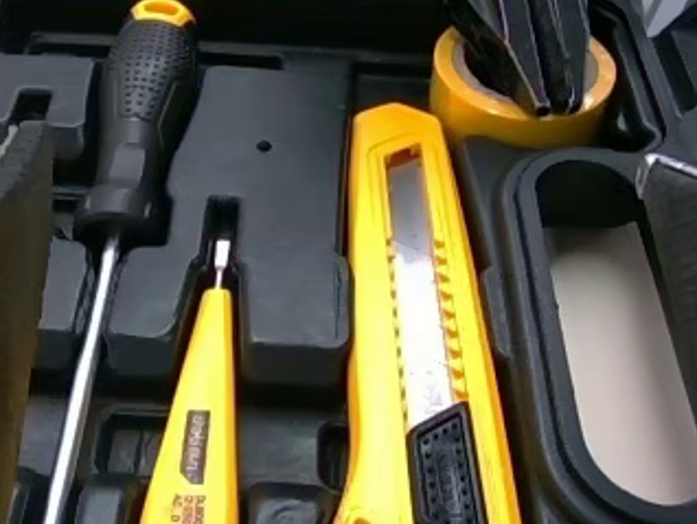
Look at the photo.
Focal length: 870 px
What distance is there between the yellow tape roll at (463, 93) and the point at (570, 108)? Round it. around 1 inch
Depth check: which is nearer the camera, the point at (393, 461) or the yellow tape roll at (463, 93)? the point at (393, 461)
What's the z-distance of the point at (570, 108) from the camera? Round it. around 8 inches
Guess how far the point at (121, 408) is from the lens. Round it. around 7 inches
Checking: how far is the point at (623, 117) from my camera right now? Round it. around 9 inches
Estimate the camera's range to the point at (367, 174). Round it. around 8 inches
Compute the depth of the point at (207, 424) in camera coordinates. Round it. around 6 inches
